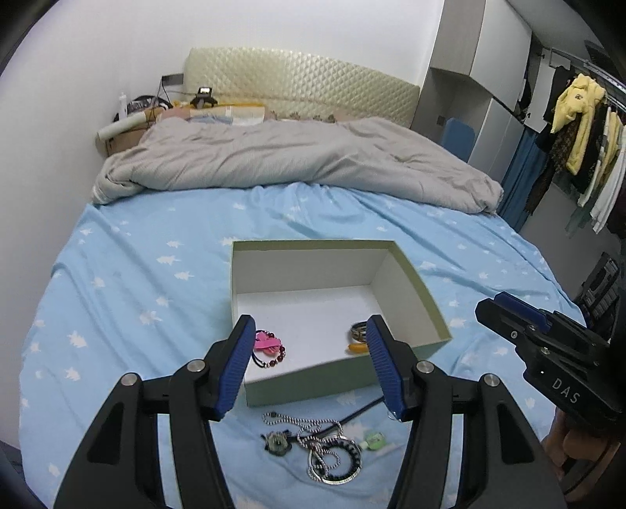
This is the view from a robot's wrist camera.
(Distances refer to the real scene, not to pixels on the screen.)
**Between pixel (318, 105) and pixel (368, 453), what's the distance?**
177.1 cm

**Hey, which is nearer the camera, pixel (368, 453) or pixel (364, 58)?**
Pixel (368, 453)

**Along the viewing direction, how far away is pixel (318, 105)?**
143.0 cm

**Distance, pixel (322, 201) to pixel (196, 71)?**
135.8 cm

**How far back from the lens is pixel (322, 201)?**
61.5 cm

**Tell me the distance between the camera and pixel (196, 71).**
105.5 cm

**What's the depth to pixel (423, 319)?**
29.1 cm

